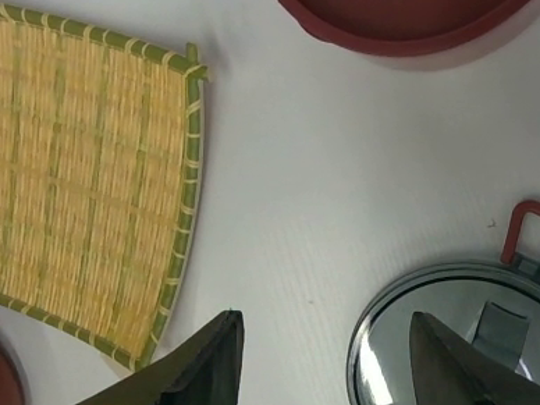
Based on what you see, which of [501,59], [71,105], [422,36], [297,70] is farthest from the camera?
[71,105]

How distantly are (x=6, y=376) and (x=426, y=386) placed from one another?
40.5 cm

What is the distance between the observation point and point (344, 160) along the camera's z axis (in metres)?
0.32

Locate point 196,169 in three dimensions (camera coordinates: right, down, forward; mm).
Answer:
(-43, -19, 339)

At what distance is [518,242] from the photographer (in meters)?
0.28

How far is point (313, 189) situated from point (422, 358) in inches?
7.99

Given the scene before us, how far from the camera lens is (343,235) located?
321 mm

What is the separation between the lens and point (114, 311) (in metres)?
0.38

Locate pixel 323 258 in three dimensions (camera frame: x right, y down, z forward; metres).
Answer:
(0.033, 0.034, 0.328)

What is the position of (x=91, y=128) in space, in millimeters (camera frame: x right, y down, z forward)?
(-115, -47, 375)

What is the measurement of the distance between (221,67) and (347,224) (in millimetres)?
120

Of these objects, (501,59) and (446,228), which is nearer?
(501,59)

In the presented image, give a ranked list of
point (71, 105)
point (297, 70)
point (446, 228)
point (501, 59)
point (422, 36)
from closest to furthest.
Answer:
point (422, 36)
point (501, 59)
point (446, 228)
point (297, 70)
point (71, 105)

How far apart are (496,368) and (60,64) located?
0.35 meters

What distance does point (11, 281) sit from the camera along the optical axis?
42.0cm

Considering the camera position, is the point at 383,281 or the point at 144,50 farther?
the point at 144,50

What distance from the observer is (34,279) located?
1.354 feet

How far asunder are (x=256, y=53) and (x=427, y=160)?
117 mm

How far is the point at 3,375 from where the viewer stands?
1.416ft

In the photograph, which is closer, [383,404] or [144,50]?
[383,404]

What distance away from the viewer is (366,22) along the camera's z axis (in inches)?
9.35

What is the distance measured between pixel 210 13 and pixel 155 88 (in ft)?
0.18

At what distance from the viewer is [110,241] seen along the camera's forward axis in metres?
0.38
